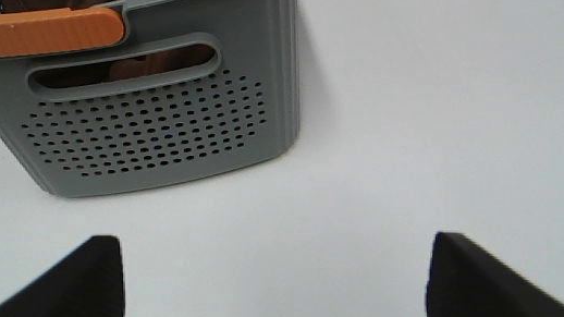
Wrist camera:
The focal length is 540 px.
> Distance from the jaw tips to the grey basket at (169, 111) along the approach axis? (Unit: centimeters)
Approx. 25.6 cm.
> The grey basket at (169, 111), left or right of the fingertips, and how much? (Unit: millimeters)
Close to 70 mm left.
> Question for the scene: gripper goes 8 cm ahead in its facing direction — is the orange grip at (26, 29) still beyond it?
yes
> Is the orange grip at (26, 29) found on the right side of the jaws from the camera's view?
no
